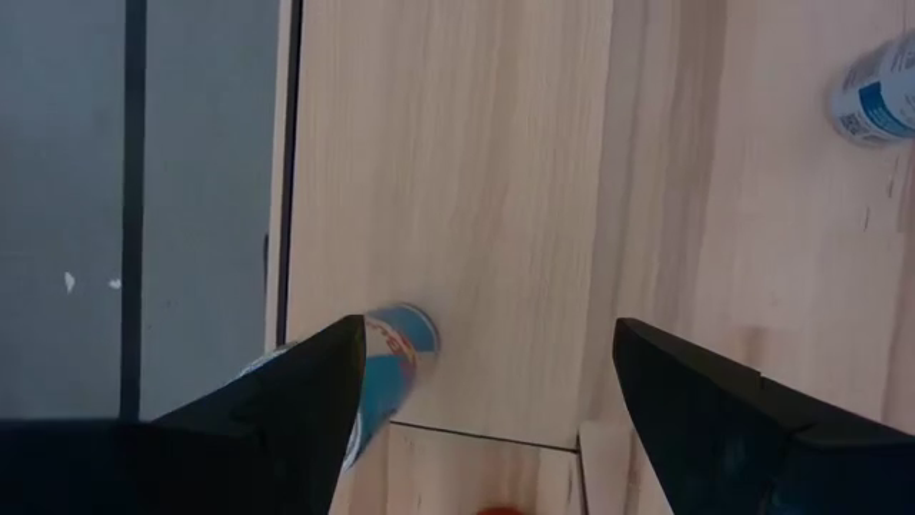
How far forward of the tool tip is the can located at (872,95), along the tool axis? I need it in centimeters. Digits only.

16.4

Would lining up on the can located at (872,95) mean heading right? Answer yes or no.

Yes

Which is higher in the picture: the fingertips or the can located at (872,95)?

The can located at (872,95)

